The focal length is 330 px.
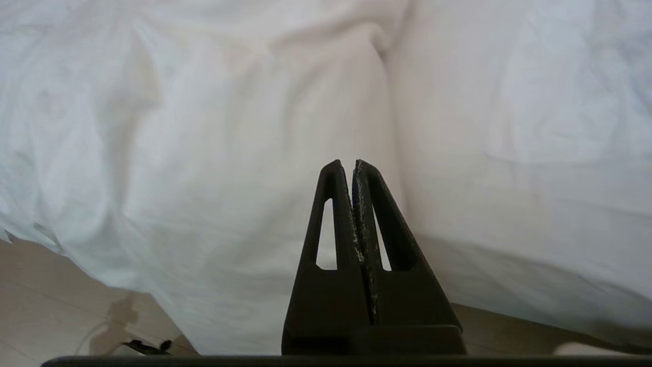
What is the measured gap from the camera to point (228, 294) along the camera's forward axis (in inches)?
11.75

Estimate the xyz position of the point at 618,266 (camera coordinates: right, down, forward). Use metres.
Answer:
(0.224, 0.062, 0.250)

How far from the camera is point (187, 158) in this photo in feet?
0.91

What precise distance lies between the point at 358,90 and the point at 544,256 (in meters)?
0.20

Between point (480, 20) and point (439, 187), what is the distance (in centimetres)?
18.5

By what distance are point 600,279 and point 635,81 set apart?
155 millimetres

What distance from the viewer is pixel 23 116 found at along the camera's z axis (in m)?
0.52

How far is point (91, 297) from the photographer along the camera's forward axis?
51.91 inches

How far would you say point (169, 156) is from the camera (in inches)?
11.34

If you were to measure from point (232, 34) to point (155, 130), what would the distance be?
0.371 feet

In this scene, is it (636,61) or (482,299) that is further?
(482,299)

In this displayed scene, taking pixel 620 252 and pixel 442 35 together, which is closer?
pixel 620 252

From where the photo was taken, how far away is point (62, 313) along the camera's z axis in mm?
1342

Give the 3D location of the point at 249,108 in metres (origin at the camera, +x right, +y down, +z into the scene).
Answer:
(-0.060, -0.059, 0.254)

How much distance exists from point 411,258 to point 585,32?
0.34 metres

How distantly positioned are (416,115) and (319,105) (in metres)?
0.10

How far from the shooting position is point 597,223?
25.4 cm

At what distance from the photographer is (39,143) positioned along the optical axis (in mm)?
475

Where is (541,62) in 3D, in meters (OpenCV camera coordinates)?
(0.204, -0.117, 0.308)

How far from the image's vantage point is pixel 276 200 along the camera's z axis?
253 millimetres
